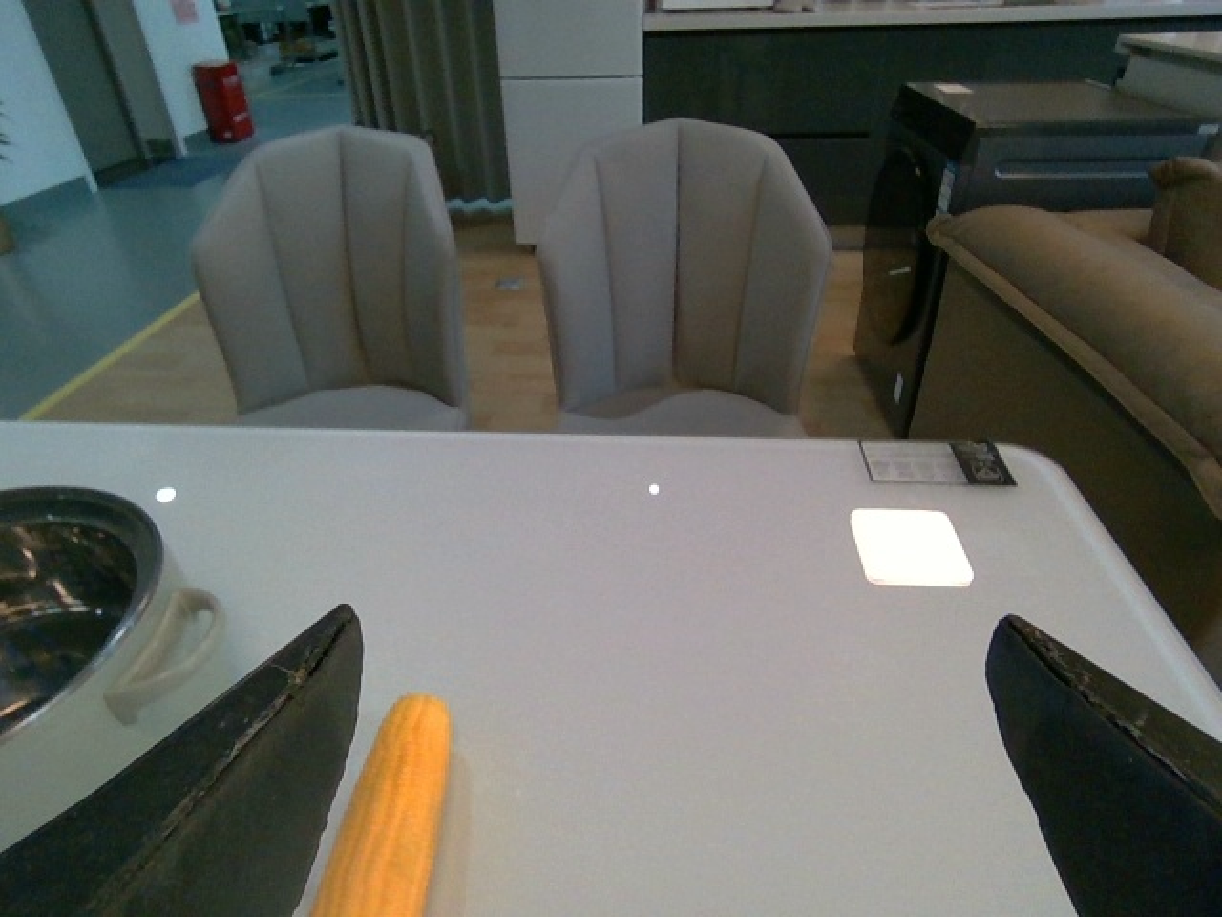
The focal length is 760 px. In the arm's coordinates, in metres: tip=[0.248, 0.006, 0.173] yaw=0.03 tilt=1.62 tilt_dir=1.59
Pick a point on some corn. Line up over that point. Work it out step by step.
Corn: pixel (388, 807)
Where the gripper would land: below the picture
Offset right in the picture ≈ -0.129 m
Offset up in the picture ≈ 0.187 m
Picture right, in the arm's axes = (cos(yaw), sin(yaw)) = (cos(0.03), sin(0.03)) = (1.000, 0.030)
Picture up, in the arm's axes = (-sin(yaw), cos(yaw)) = (-0.030, 1.000)
Move = offset right × picture right + offset up × picture up = -0.129 × (1.000, 0.030) + 0.187 × (-0.030, 1.000) = (-0.135, 0.183) m
Goal = tip + move = (0.248, 0.006) + (-0.135, 0.183) = (0.113, 0.189) m
Length of the move = √((-0.135)² + 0.183²) = 0.227 m
Lined up to begin with (within 0.02 m)? 0.227 ≥ 0.02, so no
